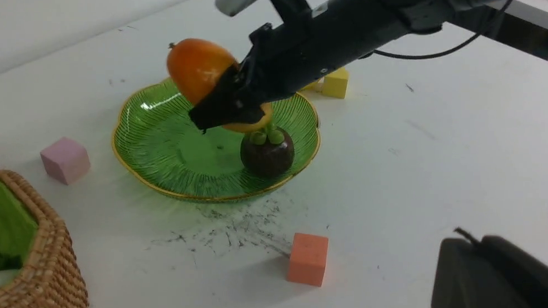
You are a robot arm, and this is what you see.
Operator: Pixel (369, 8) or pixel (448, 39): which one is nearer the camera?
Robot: pixel (369, 8)
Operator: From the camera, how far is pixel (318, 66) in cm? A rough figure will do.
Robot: 44
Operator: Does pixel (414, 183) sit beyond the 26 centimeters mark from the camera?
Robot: yep
